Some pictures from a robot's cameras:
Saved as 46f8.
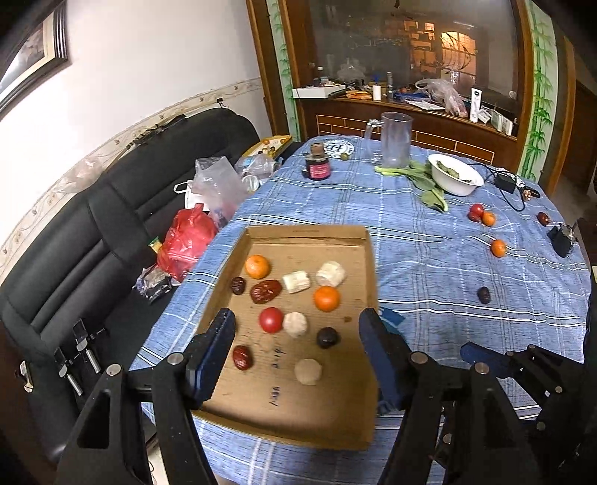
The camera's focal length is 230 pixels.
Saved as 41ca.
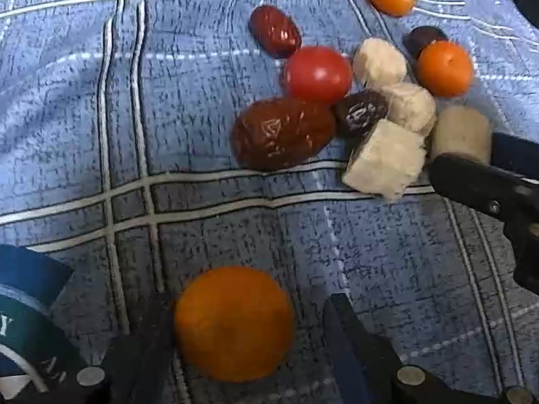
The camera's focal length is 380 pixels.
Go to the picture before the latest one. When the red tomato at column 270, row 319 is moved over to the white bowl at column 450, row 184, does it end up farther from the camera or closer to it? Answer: farther
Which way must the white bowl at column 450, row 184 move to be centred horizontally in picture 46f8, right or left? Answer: left
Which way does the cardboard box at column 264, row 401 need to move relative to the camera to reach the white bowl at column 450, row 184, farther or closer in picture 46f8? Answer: farther
